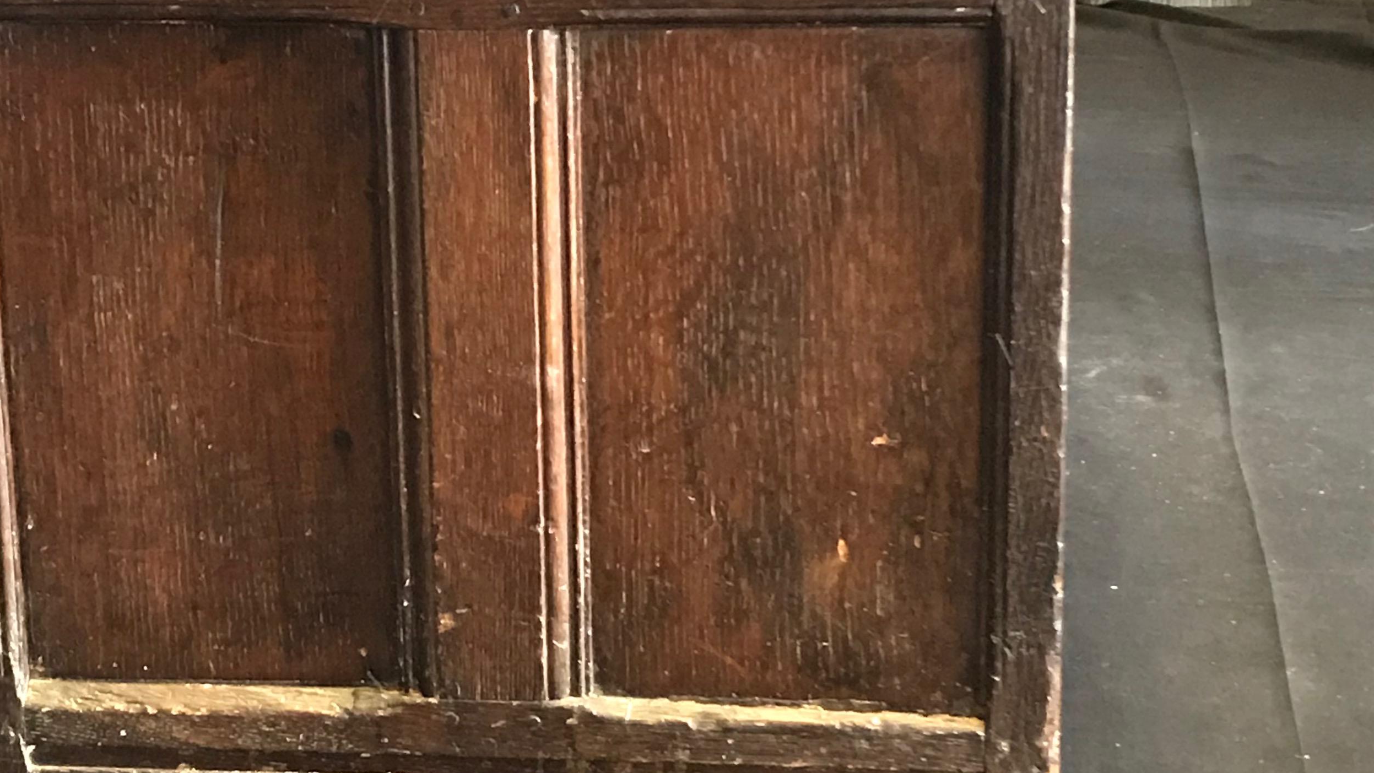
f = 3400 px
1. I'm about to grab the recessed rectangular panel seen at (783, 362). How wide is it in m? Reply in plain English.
I'd say 0.19 m.
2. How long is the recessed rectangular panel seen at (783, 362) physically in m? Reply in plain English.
Estimated 0.32 m.
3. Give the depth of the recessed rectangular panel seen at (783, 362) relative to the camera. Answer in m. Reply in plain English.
It's 1.61 m away.
